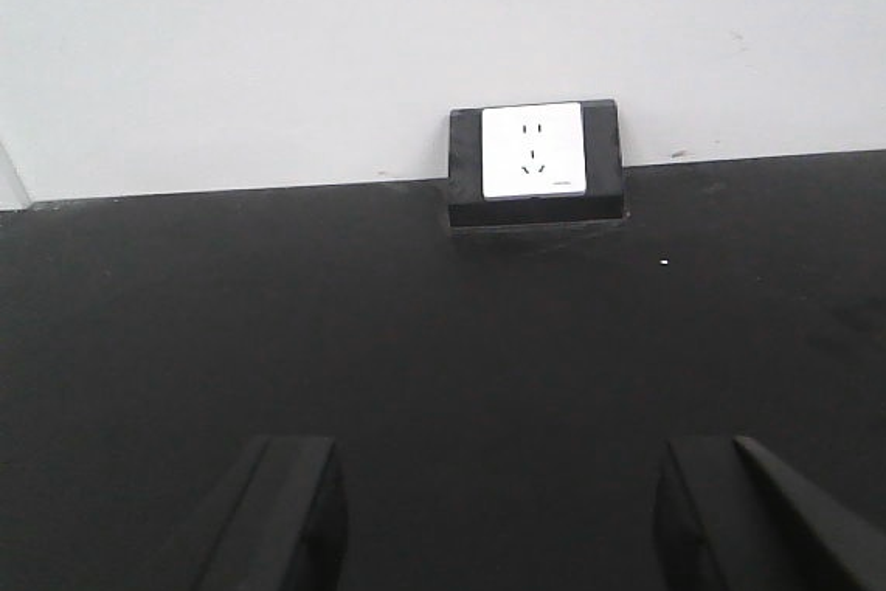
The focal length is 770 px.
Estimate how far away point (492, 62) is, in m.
0.662
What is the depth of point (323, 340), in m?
0.558
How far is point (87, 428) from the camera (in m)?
0.507
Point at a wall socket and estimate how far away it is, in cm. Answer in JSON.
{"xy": [532, 143], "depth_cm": 65.5}
